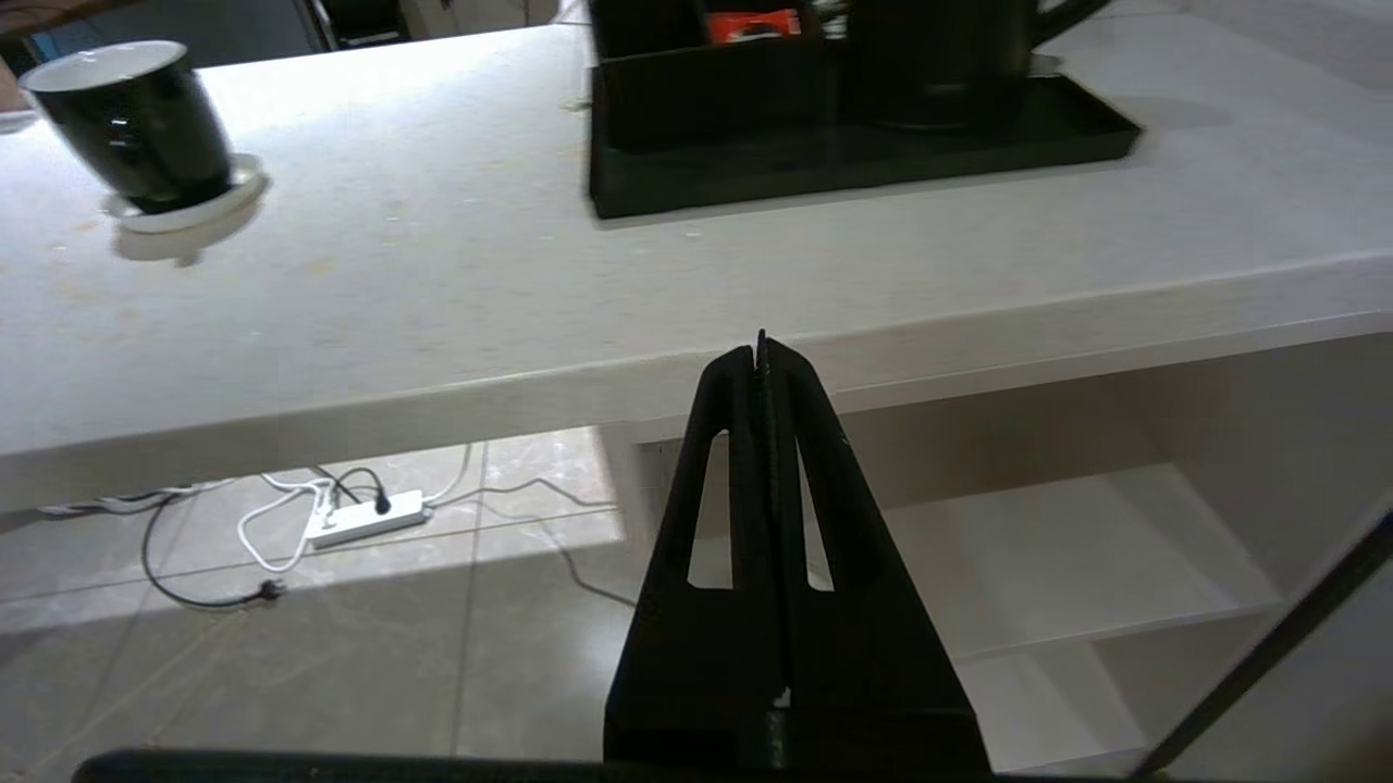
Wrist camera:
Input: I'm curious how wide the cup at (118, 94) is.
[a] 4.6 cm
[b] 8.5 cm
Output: [b] 8.5 cm
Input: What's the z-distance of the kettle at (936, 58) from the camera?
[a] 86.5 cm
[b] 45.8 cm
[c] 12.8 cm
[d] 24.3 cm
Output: [b] 45.8 cm
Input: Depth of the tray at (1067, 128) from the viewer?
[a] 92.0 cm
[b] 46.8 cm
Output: [b] 46.8 cm
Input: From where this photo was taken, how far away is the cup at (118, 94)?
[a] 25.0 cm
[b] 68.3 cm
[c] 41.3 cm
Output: [c] 41.3 cm
